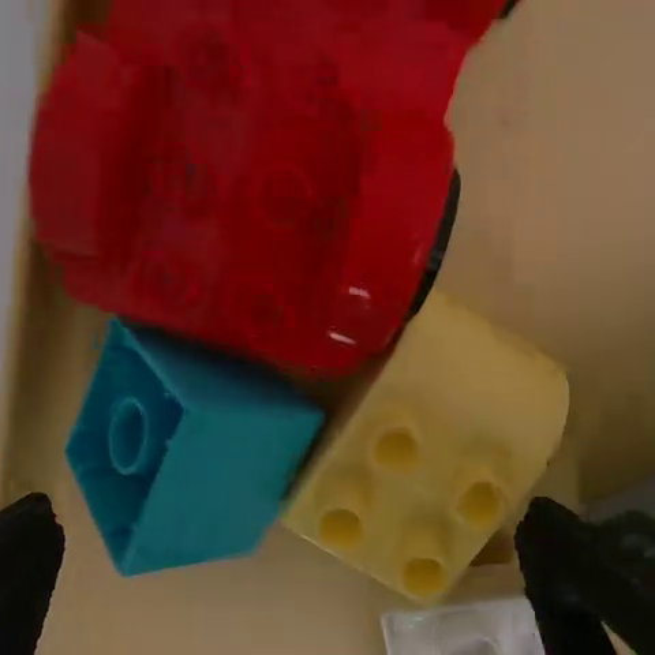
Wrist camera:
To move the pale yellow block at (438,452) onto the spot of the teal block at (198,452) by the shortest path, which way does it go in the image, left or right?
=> left
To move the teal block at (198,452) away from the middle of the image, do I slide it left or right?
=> left
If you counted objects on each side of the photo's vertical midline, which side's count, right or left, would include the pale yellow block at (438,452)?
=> right
